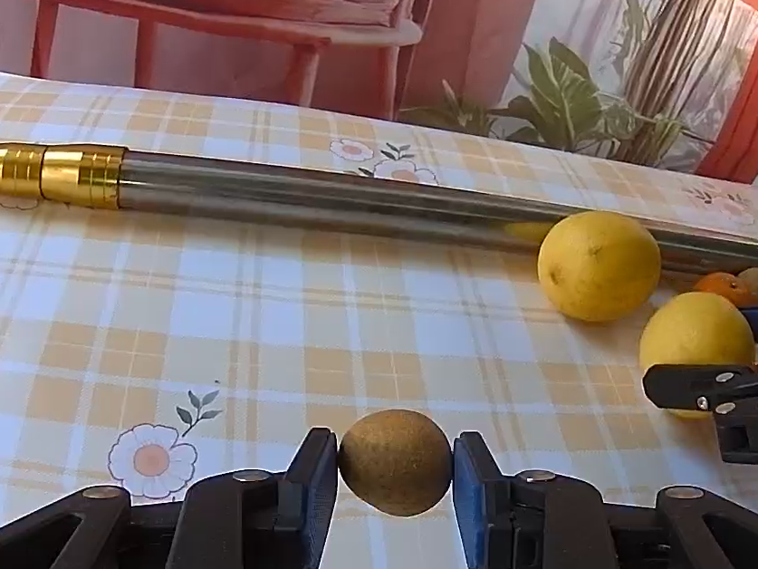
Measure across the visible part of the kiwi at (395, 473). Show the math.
Real size ≈ 2.2 cm
Edges: (395, 409), (395, 515)
Size in the image = 515 - 409 = 106 px
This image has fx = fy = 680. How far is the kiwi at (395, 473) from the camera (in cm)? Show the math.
Depth = focal length × real size / size in the image = 680 × 2.2 / 106 = 14.1 cm
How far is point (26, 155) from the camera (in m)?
0.291
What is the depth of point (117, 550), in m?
0.084
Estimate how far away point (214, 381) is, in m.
0.252
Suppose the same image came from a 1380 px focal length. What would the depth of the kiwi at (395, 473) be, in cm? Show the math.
Depth = focal length × real size / size in the image = 1380 × 2.2 / 106 = 28.6 cm
